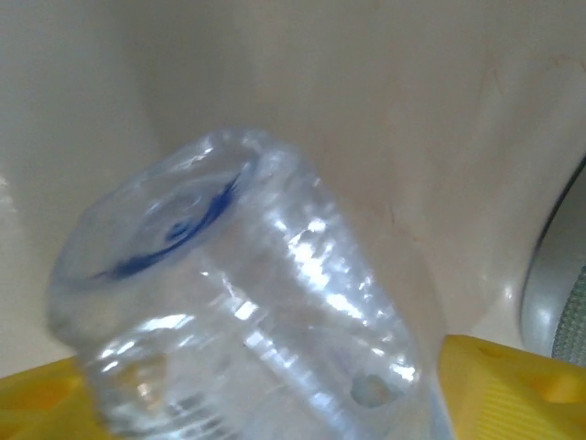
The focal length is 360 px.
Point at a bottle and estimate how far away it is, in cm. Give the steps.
Location: (247, 293)
Edge pixels: (102, 412), (364, 260)
Apparent size = sqrt((364 - 102)**2 + (412 - 260)**2) = 303 px
Physical size ~ 7.9 cm
Distance = focal length * physical size / apparent size = 360 * 7.9 / 303 = 9.4 cm
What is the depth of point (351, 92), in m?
0.086
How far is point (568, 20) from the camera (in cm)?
9.6
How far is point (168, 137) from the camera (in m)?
0.077
